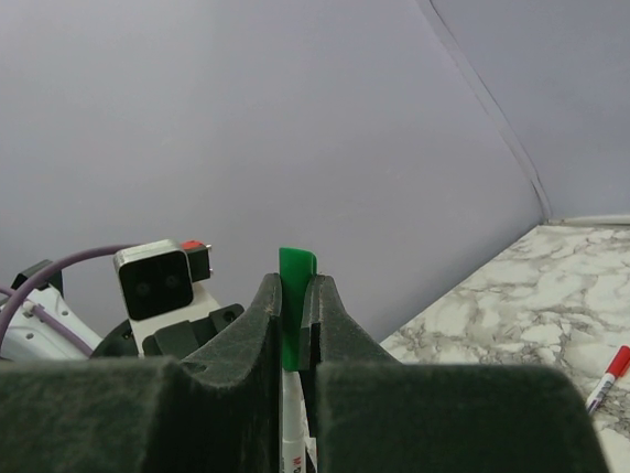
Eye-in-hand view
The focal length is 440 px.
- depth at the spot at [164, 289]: 0.271 m
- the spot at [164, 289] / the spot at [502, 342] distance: 0.494 m
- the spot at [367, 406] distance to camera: 0.032 m
